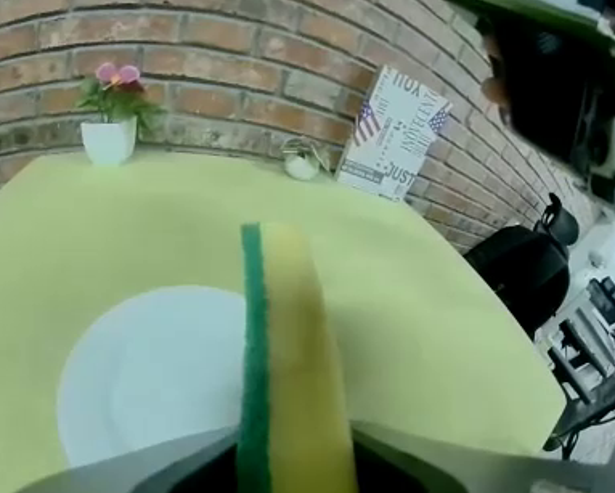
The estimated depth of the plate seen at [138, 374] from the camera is 11 cm.
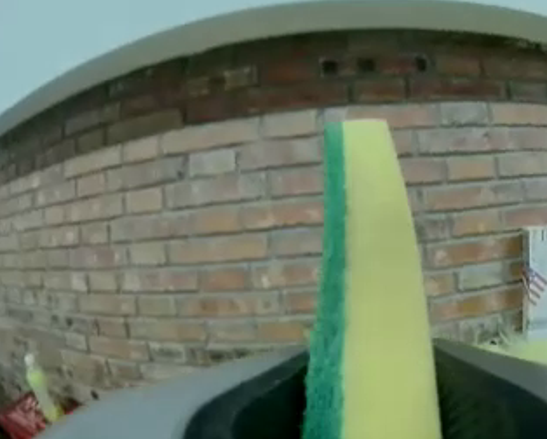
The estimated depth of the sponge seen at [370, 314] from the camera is 8 cm.
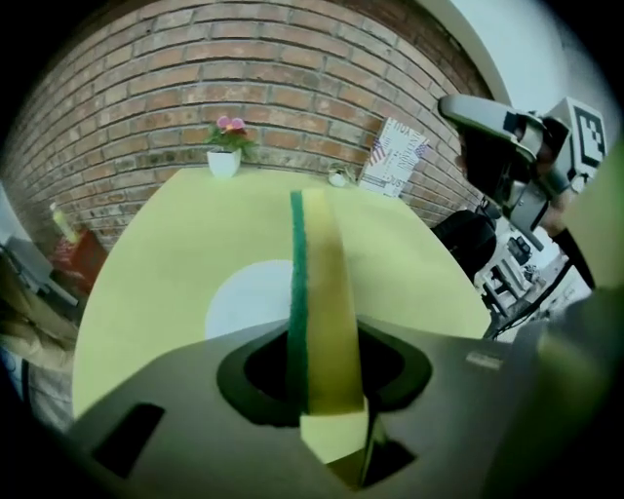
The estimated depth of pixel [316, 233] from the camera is 11 cm.
